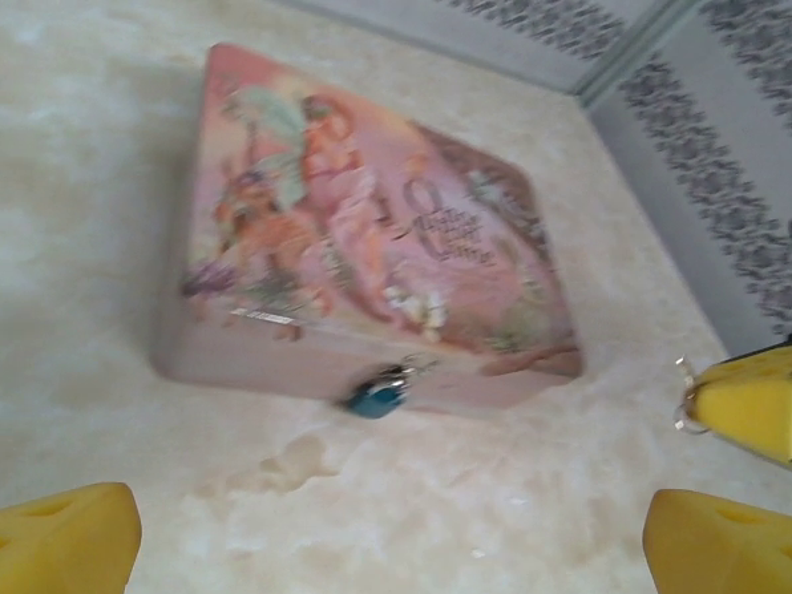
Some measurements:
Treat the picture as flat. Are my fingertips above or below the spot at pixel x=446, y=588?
Above
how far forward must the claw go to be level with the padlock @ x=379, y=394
Roughly 0.175 meters
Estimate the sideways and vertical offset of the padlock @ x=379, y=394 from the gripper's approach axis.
0.007 meters left / 0.091 meters down
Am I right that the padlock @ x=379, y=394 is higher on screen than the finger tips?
Yes
